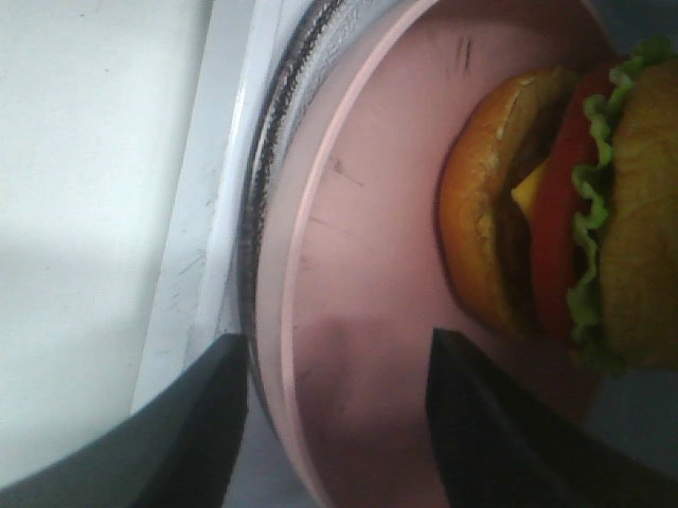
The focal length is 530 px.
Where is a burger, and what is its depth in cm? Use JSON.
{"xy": [552, 201], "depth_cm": 16.2}
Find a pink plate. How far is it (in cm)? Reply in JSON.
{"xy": [370, 212], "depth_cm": 18.1}
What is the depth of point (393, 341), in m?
0.196
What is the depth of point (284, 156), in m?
0.150
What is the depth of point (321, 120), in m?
0.130
